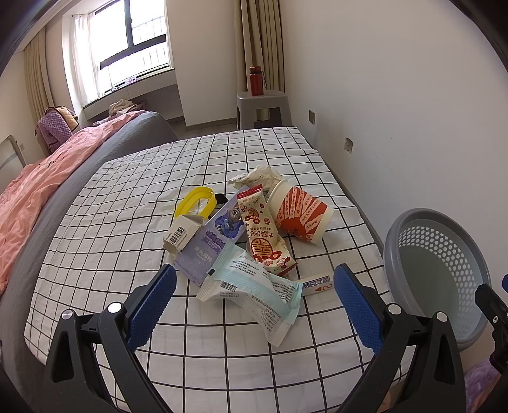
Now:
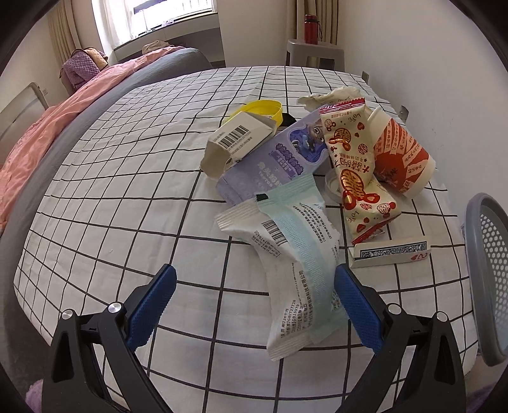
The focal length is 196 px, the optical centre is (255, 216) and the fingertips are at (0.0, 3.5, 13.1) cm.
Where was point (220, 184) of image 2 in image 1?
[175, 262]
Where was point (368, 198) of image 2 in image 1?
[274, 255]
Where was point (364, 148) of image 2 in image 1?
[267, 220]
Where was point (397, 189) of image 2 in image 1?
[305, 240]
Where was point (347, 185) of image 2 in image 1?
[256, 250]
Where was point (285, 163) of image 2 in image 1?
[212, 244]
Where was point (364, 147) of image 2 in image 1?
[267, 219]
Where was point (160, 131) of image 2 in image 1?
[132, 214]
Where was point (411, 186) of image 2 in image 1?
[312, 237]
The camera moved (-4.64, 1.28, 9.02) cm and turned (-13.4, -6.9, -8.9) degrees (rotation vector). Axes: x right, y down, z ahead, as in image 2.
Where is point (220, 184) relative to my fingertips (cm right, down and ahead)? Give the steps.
In image 1: (175, 262)
Lens distortion: too large to triangulate
Estimated depth: about 14.4 cm
Right of the camera = (x - centre x) * depth / focal length = (220 - 255) * 14.4 / 196 = -2.6 cm
Down from the camera = (y - centre y) * depth / focal length = (184 - 216) * 14.4 / 196 = -2.4 cm
From the fingertips = (right, down, depth) - fingertips = (-2.6, -2.4, 14.4) - (0.0, 3.5, 13.1) = (-2.6, -5.9, 1.3) cm
Would the fingertips close on that exact spot? no
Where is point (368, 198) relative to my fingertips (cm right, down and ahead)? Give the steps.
In image 1: (274, 255)
Lens distortion: too large to triangulate
Estimated depth: about 14.1 cm
Right of the camera: about 9.4 cm
Down from the camera: about -1.5 cm
From the fingertips = (right, down, depth) - fingertips = (9.4, -1.5, 14.1) - (0.0, 3.5, 13.1) = (9.4, -5.0, 1.0) cm
Would the fingertips close on that exact spot? no
